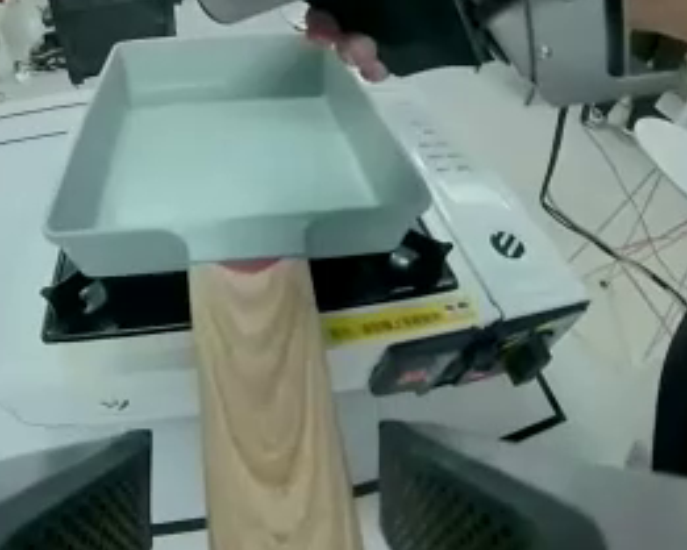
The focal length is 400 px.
1. How far into the scene is point (369, 77), counting from the camera?
17 cm
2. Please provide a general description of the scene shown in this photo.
The photo shows a workspace viewed from a gripper, whose two dark, textured fingers are visible at the lower edge. A pale green pan with a wood-patterned handle is positioned over a portable stove on a white surface. Part of a person's hand, grey equipment and several cables are visible in the background.
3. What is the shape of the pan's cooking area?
Roughly rectangular, with rounded corners.
4. From this vantage point, how far off is the stove at (483, 317)?
21 cm
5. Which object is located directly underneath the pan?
The portable stove is directly underneath the pan.
